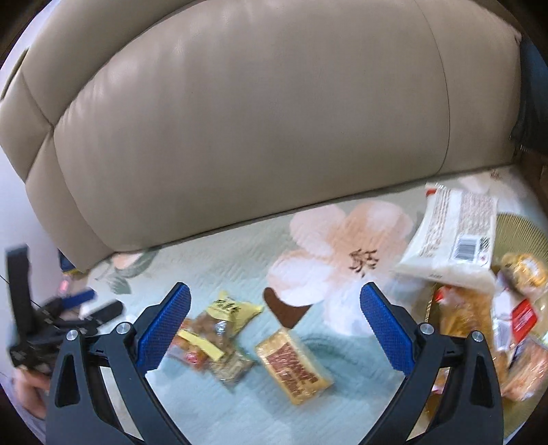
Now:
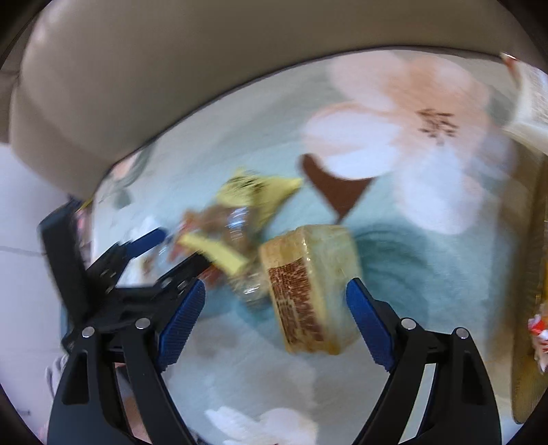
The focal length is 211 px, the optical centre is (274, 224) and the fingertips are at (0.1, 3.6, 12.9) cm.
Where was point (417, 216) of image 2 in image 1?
[339, 327]
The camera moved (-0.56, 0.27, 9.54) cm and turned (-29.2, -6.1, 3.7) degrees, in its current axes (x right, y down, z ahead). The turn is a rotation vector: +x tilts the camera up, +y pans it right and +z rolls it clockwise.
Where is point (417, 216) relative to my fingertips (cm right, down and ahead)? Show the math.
Match in image 1: (339, 327)
Lens distortion: too large to triangulate
Estimated depth: about 12.7 cm
Right of the camera: about 10.3 cm
Down from the camera: about -0.6 cm
Offset = (right, down, depth) - fingertips = (10.3, -0.6, 12.7) - (0.1, 3.6, 12.9) = (10.2, -4.2, -0.2) cm
Between the fingers? no
